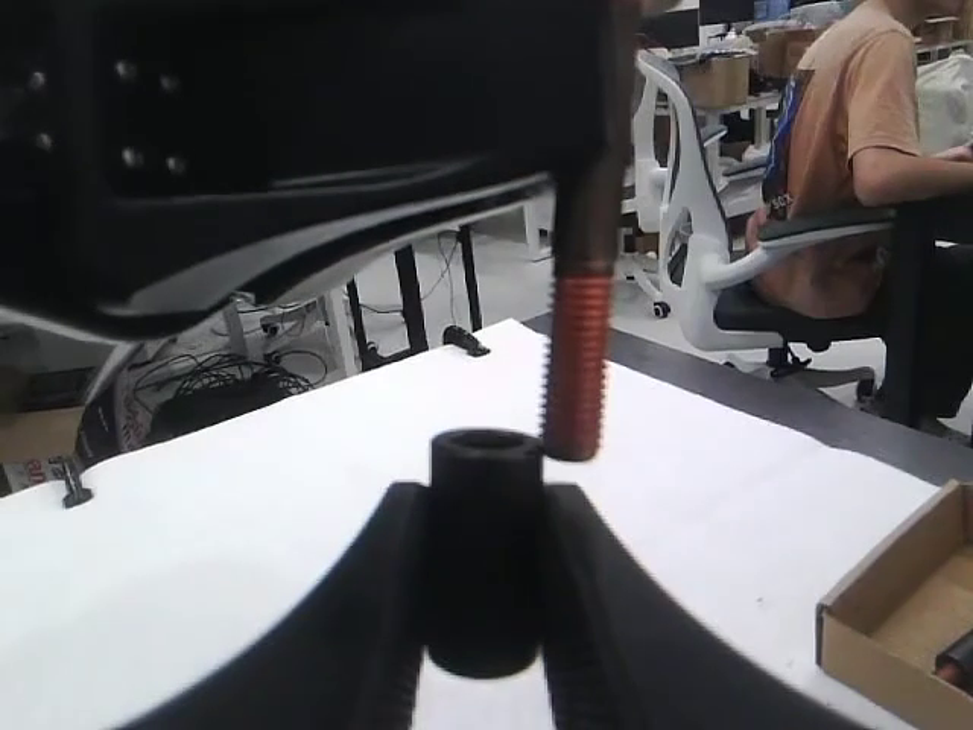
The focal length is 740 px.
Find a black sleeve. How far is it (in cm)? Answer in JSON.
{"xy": [487, 568], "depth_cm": 10.7}
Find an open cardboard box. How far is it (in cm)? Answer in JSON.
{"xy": [911, 607], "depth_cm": 41.3}
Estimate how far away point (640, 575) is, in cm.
8.8
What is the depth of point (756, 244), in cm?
150.2
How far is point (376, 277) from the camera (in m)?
3.625
